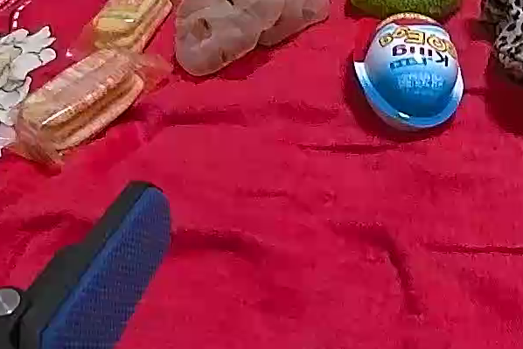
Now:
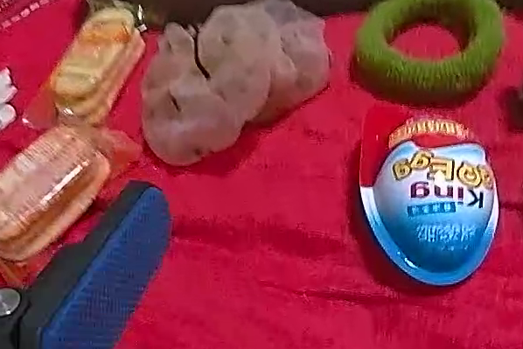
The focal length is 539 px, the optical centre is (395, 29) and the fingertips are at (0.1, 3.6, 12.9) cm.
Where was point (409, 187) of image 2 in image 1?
[391, 49]
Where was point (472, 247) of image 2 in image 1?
[442, 96]
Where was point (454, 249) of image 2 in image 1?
[427, 94]
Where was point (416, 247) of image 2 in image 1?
[397, 94]
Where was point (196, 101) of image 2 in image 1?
[222, 21]
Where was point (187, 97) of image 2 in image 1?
[215, 18]
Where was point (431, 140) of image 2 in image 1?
[407, 21]
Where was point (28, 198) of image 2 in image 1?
[75, 96]
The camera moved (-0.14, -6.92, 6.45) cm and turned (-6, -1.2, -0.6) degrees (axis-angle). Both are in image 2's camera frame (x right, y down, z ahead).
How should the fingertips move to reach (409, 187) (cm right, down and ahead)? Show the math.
Same point in image 1: (391, 49)
Lens distortion: small
Without the rotation = (391, 49) rotated by (6, 1.2, 0.6) degrees = (402, -7)
Shift in y = -7 - 187 = -194 px
Pixels from centre = -7 - 29 = -36 px
Depth = (focal length · move down - pixels from centre · move ahead) / shift = (539 · (-6.92) - (-36) · 6.45) / (-194) = (-3729.88 - (-232.2)) / (-194) = -3497.68 / (-194) = 18.0 cm
Right of the camera = (x - centre x) · depth / focal length = (409 - 395) · 18.0 / 539 = 0.5 cm
Down from the camera = (y - centre y) · depth / focal length = (187 - 29) · 18.0 / 539 = 5.3 cm
Offset = (right, down, depth) - fingertips = (0.5, 5.3, 18.0) - (0.1, 3.6, 12.9) = (0.4, 1.7, 5.1) cm
Is that point where the fingertips would close? no
